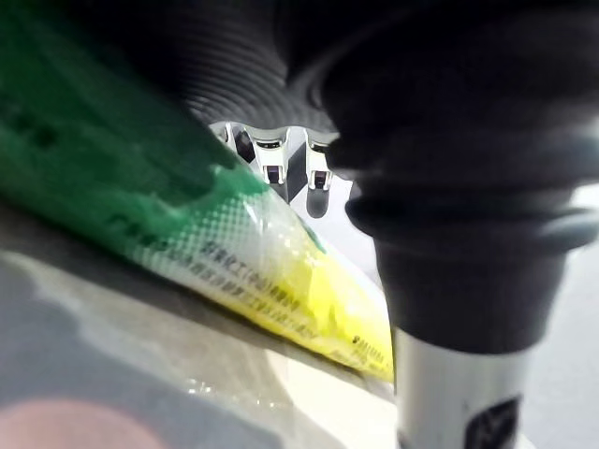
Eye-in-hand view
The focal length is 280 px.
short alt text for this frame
Green-and-yellow package beside black ribbed part
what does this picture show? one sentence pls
A blurry close-up of a glossy green, white and yellow package with printed text, next to a black ribbed part on a pale cylinder.
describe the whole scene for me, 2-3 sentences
A shiny green, white and yellow package with dark printed characters lies diagonally across the left and middle of the view. On the right, a black ribbed part on top of a light-coloured cylinder stands in the foreground, out of focus. Behind them are a dark ribbed surface along the top and a bright white part with slots, and there's a greyish surface at the lower left.
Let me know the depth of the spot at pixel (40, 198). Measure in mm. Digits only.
59
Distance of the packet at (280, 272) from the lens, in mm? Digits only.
88
